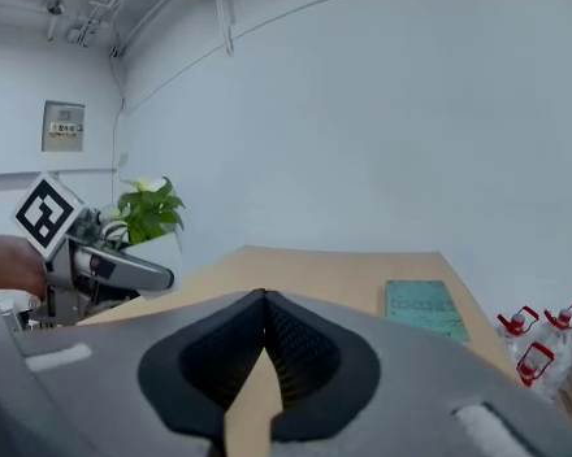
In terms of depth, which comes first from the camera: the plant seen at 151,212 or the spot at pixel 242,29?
The plant seen at 151,212
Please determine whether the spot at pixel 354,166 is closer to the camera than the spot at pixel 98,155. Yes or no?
Yes
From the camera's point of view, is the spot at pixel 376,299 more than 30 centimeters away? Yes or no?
Yes
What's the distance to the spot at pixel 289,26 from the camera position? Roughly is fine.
76 centimeters
